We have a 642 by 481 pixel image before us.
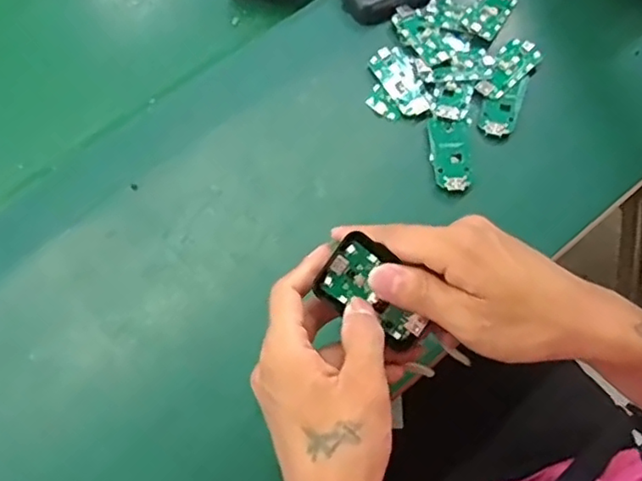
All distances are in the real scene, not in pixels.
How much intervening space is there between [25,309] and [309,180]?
0.753ft

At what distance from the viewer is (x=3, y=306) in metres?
0.450

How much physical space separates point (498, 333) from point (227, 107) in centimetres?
29.7

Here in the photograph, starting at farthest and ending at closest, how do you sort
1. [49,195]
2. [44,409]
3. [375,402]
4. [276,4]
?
1. [276,4]
2. [49,195]
3. [44,409]
4. [375,402]

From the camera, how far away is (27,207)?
475mm

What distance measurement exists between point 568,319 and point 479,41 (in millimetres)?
298

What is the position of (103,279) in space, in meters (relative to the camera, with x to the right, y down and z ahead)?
(-0.159, 0.029, 0.452)

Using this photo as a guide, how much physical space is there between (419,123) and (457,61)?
65 mm

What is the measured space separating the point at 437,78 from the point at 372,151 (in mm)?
83

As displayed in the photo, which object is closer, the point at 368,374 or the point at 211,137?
the point at 368,374

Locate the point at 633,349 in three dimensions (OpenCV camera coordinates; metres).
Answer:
(0.163, 0.057, 0.310)

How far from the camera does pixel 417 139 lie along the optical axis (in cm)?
49.0

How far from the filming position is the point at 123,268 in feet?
1.492

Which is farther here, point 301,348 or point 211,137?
point 211,137

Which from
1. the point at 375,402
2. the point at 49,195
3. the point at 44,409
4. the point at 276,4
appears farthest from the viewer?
the point at 276,4

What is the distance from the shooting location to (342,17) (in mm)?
529

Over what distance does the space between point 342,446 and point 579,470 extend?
13.34 inches

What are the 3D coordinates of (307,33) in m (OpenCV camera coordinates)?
(-0.011, -0.177, 0.524)

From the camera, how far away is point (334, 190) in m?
0.484

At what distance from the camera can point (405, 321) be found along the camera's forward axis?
1.113 feet

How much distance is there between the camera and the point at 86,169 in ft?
1.576

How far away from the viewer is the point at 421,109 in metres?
0.494

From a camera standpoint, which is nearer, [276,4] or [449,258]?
[449,258]
